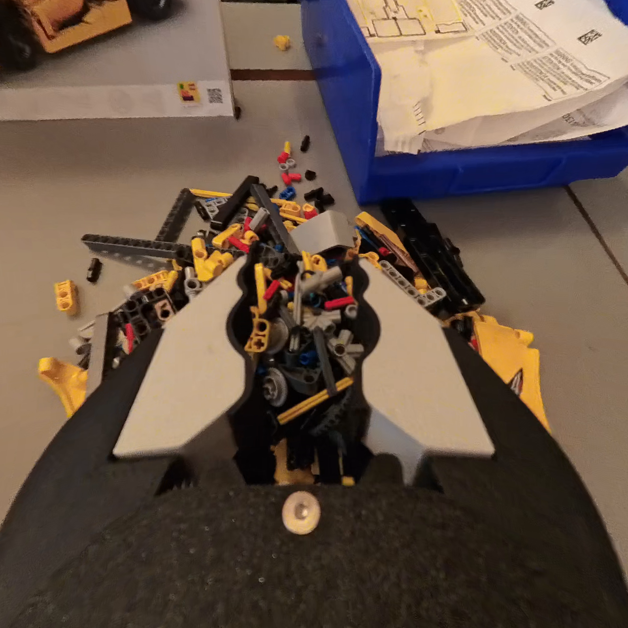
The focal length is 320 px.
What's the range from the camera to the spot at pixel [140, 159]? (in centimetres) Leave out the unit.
25.2
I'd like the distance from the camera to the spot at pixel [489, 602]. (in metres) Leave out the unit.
0.044
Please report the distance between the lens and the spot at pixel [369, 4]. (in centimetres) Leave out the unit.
26.4
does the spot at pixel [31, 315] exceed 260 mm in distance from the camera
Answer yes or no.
no
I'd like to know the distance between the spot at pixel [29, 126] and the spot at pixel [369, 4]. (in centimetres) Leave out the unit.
31.6
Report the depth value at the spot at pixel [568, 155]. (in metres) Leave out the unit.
0.211
